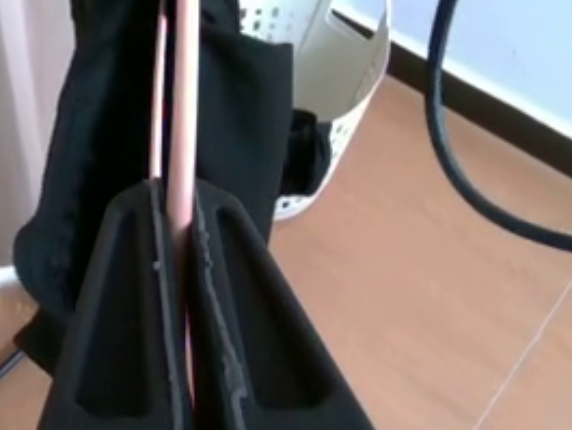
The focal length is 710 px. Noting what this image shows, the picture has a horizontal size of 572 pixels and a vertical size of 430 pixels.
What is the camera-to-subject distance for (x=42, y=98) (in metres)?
1.012

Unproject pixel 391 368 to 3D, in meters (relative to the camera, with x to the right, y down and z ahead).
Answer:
(0.179, 0.272, 1.313)

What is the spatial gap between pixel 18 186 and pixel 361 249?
2.274 feet

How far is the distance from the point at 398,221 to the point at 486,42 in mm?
413

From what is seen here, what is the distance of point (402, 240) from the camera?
4.907ft

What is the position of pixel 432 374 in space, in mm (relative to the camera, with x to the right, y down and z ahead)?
(249, 283, 1322)

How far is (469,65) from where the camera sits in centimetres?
163.5

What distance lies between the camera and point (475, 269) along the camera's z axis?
147.9 centimetres

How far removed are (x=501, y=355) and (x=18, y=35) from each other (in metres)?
1.001

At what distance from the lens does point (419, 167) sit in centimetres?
162.7

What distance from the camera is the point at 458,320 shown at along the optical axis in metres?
1.398

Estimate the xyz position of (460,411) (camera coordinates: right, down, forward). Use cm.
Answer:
(28.8, 33.6, 128.7)

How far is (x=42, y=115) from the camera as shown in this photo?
3.400 ft

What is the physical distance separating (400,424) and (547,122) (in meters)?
0.744

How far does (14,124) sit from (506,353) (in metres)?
0.953

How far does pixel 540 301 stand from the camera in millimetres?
1456

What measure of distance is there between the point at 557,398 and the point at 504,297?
0.206 metres

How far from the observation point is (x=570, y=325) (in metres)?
1.435
